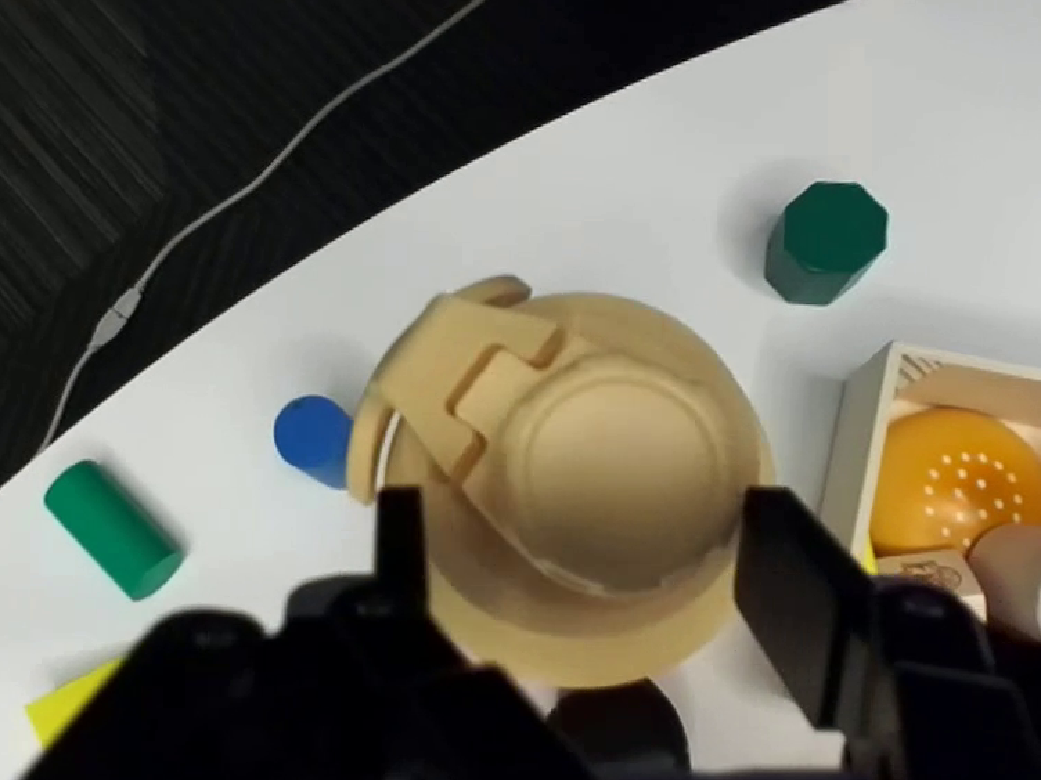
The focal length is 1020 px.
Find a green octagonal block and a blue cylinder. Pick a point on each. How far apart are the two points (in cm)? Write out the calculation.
Green octagonal block: pixel (831, 233), depth: about 38.3 cm
Blue cylinder: pixel (313, 426), depth: about 37.8 cm
Offset across the image: about 20.8 cm
Depth offset = 38.3 - 37.8 = 0.5 cm
Distance = sqrt(offset across the image^2 + depth offset^2) = sqrt(20.8^2 + 0.5^2) = 20.8 cm
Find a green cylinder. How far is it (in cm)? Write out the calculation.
Pixel: (104, 519)
Edge pixels: (62, 473), (162, 582)
Size in pixels = sqrt((162 - 62)^2 + (582 - 473)^2) = 148 px
Physical size: about 6.2 cm
Distance = focal length * physical size / size in pixels = 1020 * 6.2 / 148 = 42.7 cm
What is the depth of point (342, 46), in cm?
116.5
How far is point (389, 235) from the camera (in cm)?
44.4
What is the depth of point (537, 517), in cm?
16.9
